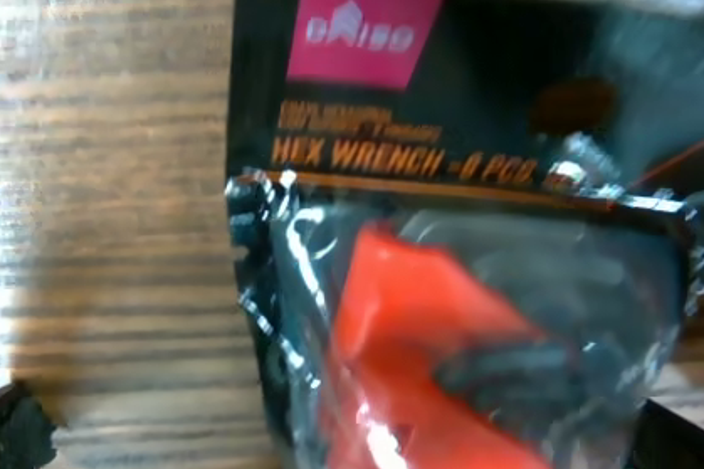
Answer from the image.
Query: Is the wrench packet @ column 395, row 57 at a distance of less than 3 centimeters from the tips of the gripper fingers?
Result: no
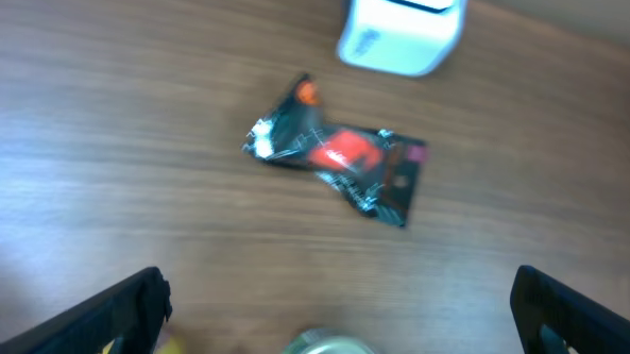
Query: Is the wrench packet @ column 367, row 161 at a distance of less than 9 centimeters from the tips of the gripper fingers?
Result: no
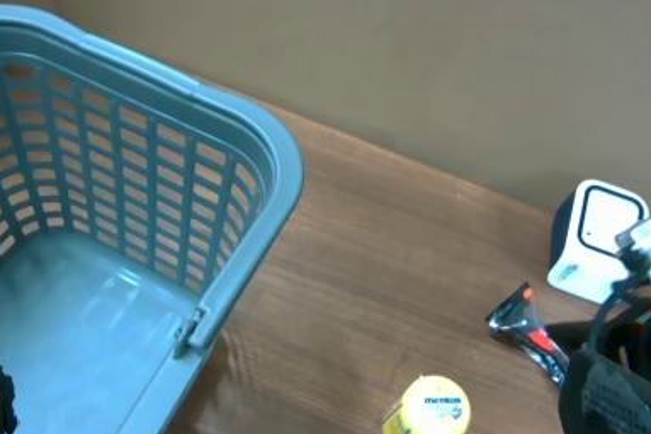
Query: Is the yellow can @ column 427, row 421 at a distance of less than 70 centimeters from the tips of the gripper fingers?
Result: yes
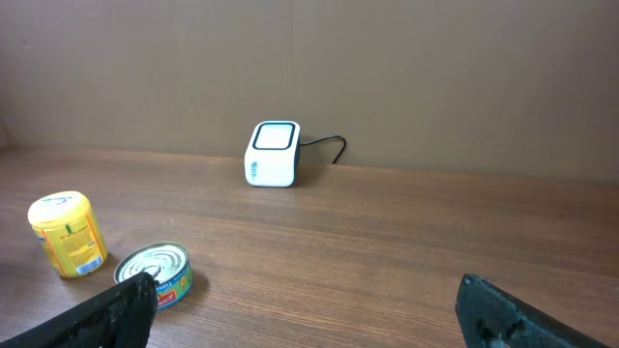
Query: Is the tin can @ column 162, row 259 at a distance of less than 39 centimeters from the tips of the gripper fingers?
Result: yes
